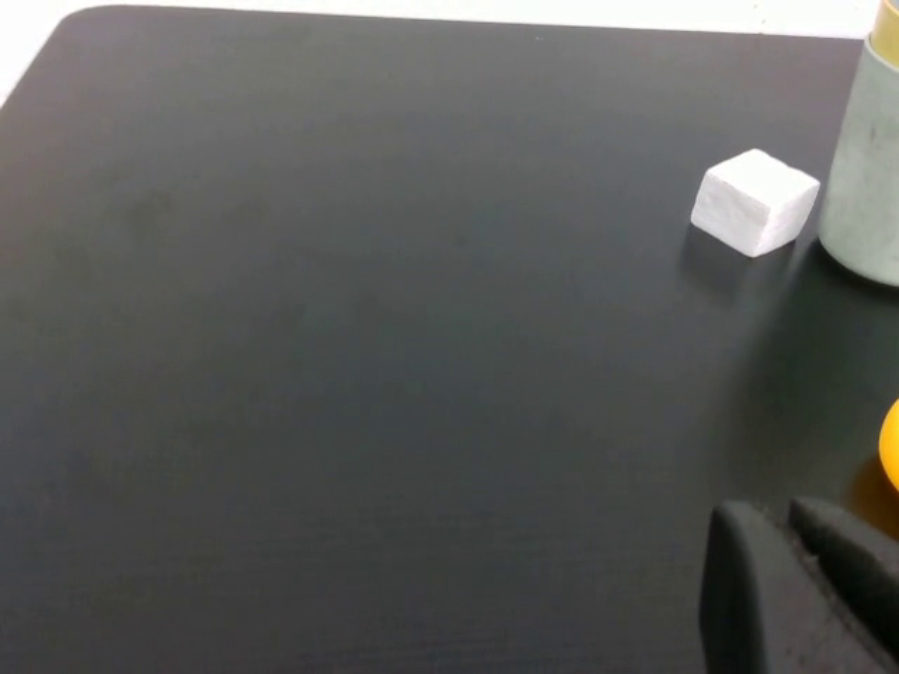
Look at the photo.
Width-wise, the white cube comes in at 1.8 in.
The distance between the lens and the white cube is 14.1 in.
